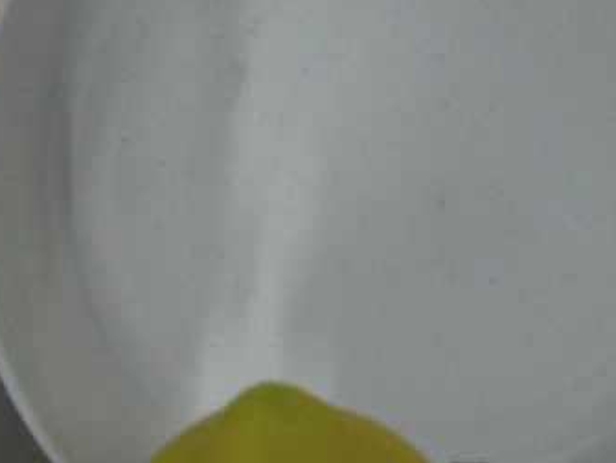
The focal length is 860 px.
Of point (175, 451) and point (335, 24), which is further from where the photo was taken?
point (335, 24)

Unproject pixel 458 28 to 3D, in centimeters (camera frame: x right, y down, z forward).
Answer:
(3.2, -4.4, 18.9)

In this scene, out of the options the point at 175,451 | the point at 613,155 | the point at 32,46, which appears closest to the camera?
the point at 175,451

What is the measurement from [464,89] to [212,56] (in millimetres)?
56

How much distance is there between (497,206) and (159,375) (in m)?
0.088

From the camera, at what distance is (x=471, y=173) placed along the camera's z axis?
0.199 m

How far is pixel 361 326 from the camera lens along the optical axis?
0.680 feet

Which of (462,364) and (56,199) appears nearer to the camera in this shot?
(56,199)

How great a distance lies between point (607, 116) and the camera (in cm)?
19.8

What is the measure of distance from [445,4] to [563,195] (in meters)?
0.052

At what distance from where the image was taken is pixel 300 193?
0.647 ft

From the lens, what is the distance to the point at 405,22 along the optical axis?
7.38 inches

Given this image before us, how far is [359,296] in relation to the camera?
205mm

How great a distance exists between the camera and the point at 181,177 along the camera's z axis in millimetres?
193

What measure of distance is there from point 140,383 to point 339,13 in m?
0.097

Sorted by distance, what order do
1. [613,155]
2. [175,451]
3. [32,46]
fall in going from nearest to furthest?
1. [175,451]
2. [32,46]
3. [613,155]

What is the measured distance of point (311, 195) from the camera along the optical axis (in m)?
0.197

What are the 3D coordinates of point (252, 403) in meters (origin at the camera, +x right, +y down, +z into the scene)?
(-0.009, 0.029, 0.144)

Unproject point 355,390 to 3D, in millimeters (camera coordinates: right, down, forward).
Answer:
(11, 39, 212)

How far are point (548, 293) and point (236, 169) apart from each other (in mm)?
79

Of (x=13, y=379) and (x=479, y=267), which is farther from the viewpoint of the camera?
(x=479, y=267)

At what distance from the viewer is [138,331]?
0.657 ft

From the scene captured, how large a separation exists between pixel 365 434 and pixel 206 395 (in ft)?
0.251
